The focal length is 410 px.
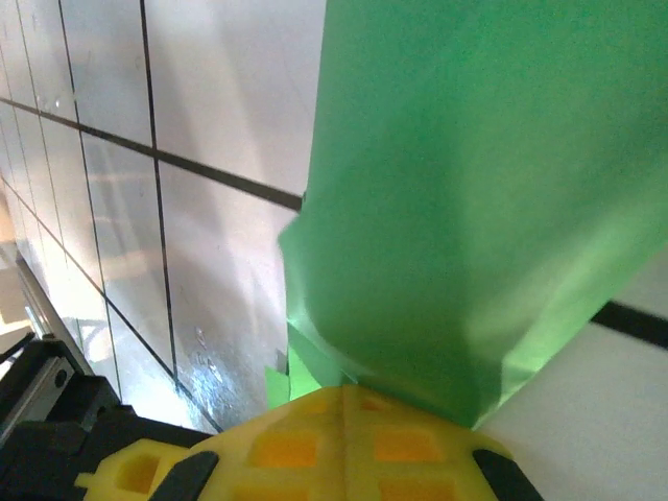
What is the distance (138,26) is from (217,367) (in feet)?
0.395

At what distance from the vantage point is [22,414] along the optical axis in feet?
0.423

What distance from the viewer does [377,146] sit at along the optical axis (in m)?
0.071

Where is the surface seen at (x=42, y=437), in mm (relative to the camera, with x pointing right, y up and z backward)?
(-82, -52, -115)

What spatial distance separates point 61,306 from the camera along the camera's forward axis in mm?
394

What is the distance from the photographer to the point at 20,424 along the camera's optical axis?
4.66 inches

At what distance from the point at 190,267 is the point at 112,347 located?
0.164 m

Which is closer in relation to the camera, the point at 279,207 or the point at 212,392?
the point at 279,207

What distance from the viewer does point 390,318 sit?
7.8 centimetres

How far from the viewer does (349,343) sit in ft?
0.289

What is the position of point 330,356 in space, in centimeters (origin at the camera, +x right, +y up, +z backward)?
(-0.1, -2.3, -9.4)

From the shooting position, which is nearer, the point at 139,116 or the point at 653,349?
the point at 653,349

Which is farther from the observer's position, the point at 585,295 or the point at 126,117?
the point at 126,117

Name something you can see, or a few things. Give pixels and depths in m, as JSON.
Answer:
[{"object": "green sheet", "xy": [459, 209], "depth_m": 0.064}]

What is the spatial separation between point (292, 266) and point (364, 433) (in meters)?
0.041

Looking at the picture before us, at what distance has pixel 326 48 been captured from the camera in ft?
0.245

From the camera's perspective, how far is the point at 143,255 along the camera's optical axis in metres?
0.183
